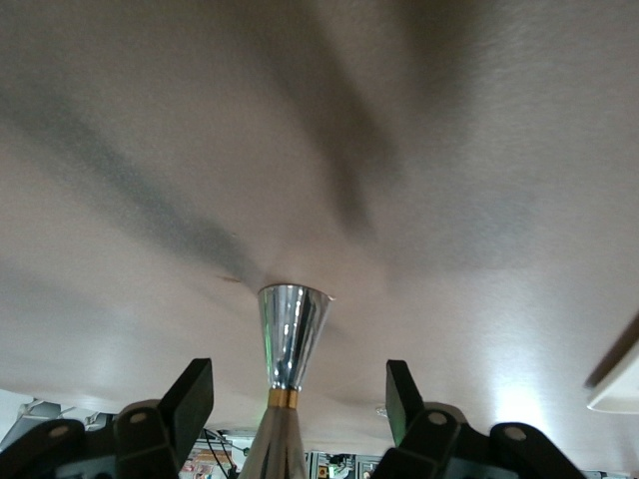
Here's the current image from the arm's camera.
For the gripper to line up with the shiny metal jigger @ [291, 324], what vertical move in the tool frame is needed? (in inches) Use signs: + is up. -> 0.7
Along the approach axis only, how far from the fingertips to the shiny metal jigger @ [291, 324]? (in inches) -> 1.5
